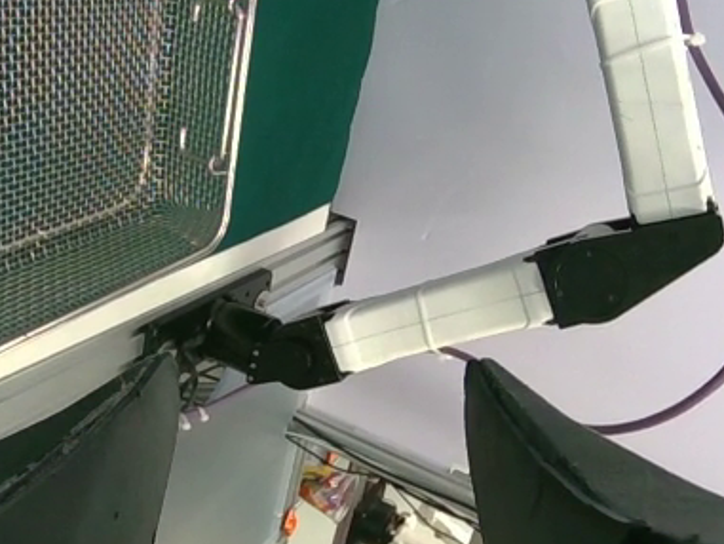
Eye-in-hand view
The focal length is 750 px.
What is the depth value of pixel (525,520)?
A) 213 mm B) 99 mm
B)
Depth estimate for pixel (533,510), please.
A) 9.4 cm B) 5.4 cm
A)
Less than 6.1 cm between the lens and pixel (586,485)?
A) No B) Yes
A)
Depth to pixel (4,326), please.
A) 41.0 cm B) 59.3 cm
A)
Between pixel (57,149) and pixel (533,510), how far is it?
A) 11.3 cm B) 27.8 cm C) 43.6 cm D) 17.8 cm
C)
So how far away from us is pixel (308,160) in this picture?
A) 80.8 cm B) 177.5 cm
A)
